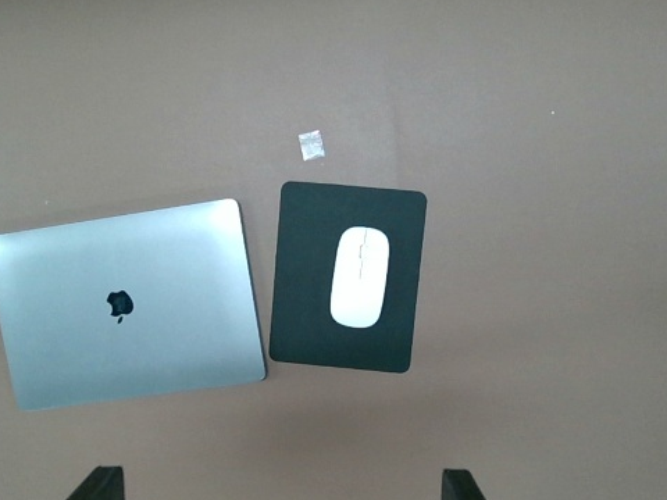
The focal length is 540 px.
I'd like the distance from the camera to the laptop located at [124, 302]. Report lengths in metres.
0.595 m

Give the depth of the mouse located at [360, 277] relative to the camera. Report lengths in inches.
23.9 in

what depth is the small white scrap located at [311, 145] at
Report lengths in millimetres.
600 mm

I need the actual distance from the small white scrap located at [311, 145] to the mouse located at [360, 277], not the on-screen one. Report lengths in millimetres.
156 mm

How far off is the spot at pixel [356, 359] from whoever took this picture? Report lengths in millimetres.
619 mm

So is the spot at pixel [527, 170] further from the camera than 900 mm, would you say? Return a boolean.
false

